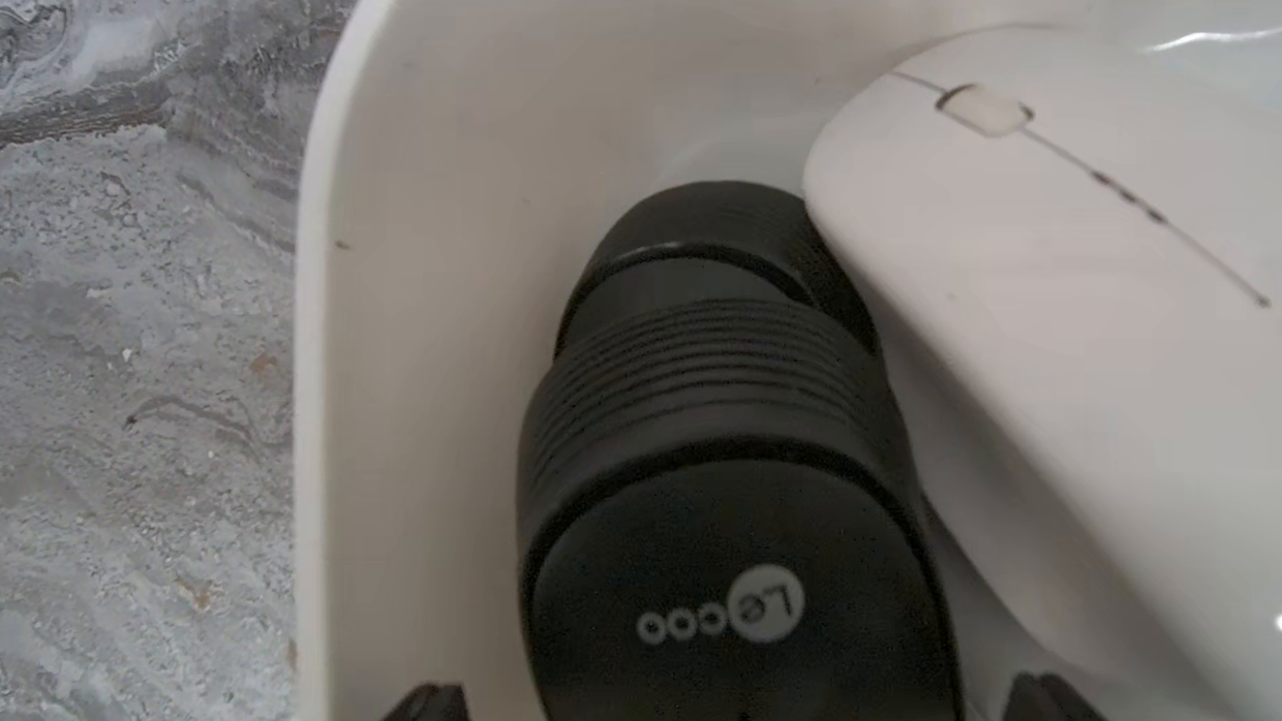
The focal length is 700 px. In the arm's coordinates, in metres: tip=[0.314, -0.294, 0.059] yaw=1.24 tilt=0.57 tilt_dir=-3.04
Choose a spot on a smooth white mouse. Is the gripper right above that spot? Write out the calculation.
Smooth white mouse: pixel (1274, 474)
Spot straight below the gripper: (736, 703)
Gap right in the image: about 0.061 m
Gap up in the image: about 0.032 m
Image right, in the arm's axes = (cos(yaw), sin(yaw)) = (cos(1.24), sin(1.24)) = (0.325, 0.946)
Image up, in the arm's axes = (-sin(yaw), cos(yaw)) = (-0.946, 0.325)
Move = gap right * image right + gap up * image up = 0.061 * (0.325, 0.946) + 0.032 * (-0.946, 0.325) = (-0.010, 0.068) m
New position = tip + move = (0.314, -0.294) + (-0.010, 0.068) = (0.304, -0.226) m
Distance to move = sqrt((-0.010)^2 + 0.068^2) = 0.069 m
Lined up (within 0.02 m)? 0.069 >= 0.02, so no
